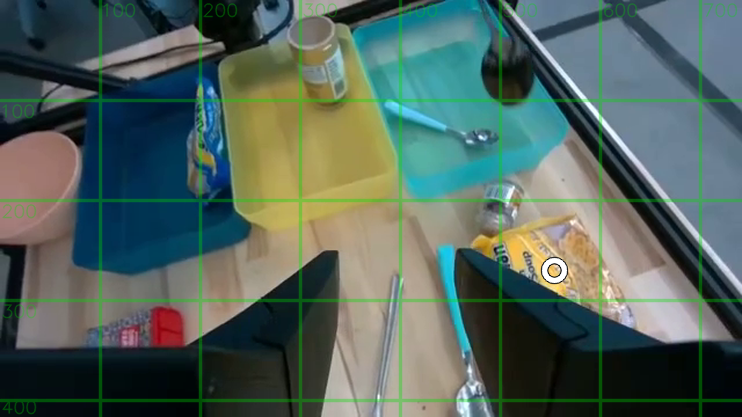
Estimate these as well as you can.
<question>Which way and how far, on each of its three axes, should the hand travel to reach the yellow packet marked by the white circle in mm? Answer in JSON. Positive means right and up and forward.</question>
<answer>{"right_mm": 168, "up_mm": -130, "forward_mm": 222}</answer>
